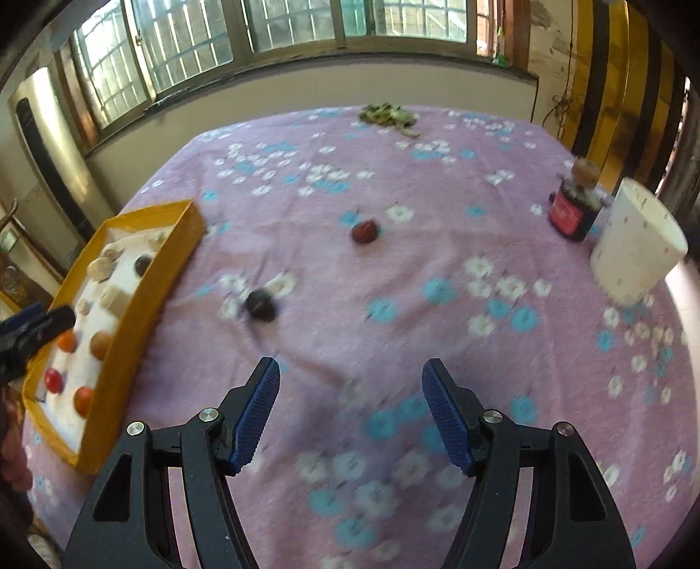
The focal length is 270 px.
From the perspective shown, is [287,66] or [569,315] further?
[287,66]

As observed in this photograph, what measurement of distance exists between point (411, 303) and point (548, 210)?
0.236 meters

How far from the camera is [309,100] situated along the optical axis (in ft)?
3.196

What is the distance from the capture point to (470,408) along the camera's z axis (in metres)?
0.078

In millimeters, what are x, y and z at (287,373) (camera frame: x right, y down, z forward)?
(-42, 56, 177)

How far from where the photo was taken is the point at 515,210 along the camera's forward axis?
0.842ft

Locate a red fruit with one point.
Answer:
(54, 380)

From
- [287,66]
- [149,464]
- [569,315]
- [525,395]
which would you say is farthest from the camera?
[287,66]

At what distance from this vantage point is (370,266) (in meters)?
0.225

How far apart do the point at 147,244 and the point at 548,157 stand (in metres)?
0.665

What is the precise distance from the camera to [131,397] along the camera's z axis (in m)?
0.169

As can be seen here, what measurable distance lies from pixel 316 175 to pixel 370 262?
0.171 metres

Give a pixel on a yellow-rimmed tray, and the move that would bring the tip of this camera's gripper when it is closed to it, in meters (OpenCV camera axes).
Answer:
[131, 346], offset (-0.192, 0.011, 0.049)

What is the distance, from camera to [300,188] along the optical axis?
31.0 centimetres

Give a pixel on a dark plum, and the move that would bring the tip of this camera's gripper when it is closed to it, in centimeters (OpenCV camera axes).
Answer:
(260,302), offset (-6.6, -2.9, 6.5)

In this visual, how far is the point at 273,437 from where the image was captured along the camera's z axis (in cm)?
15.1

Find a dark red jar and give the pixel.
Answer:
(573,210)

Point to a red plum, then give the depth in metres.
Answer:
[364,232], 0.233 metres

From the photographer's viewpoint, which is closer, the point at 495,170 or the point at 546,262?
the point at 546,262

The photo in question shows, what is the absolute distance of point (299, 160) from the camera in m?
0.362

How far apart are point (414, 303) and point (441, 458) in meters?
0.114

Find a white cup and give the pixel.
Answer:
(635, 250)

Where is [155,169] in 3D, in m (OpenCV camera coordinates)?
(-1.192, -0.759, 1.220)
